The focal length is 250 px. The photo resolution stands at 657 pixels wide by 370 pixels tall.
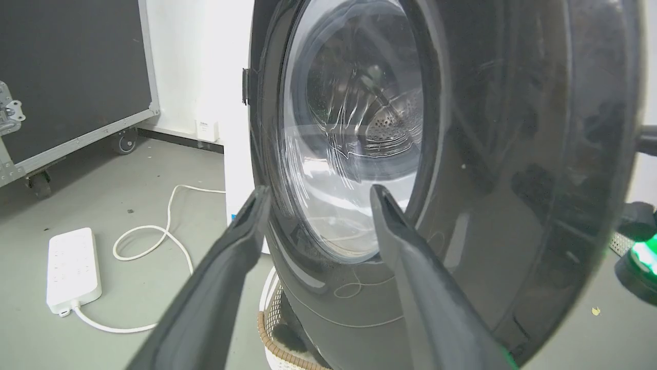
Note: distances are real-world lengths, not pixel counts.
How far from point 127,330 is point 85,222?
1.412 ft

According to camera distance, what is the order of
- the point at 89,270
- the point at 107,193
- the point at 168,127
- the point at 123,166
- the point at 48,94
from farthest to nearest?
the point at 168,127 > the point at 123,166 > the point at 107,193 > the point at 48,94 > the point at 89,270

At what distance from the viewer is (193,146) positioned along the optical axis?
1215 millimetres

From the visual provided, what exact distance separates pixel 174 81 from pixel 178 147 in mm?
302

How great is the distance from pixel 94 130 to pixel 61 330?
0.667m

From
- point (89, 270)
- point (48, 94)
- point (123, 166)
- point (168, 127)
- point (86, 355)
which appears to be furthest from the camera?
point (168, 127)

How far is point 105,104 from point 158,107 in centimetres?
26.2

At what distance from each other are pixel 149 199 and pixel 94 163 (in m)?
0.382

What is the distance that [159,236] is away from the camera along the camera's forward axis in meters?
0.723

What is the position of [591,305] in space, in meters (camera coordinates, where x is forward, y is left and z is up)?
(0.730, -0.820, -0.395)

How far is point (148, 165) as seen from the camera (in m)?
1.031

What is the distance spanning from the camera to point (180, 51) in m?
0.998

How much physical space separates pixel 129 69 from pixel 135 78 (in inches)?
1.68

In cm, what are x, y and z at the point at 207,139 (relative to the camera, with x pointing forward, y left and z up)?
(117.0, 55.9, 18.2)

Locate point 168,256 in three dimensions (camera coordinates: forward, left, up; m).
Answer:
(0.668, 0.427, -0.209)

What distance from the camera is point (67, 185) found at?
2.781 feet

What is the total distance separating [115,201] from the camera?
0.818 meters

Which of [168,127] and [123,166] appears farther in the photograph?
[168,127]

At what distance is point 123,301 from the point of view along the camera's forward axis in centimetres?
54.6

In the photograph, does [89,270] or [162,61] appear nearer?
[89,270]

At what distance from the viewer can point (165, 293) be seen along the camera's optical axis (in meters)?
0.578

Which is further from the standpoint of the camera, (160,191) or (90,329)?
(160,191)

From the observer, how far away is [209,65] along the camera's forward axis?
3.322ft
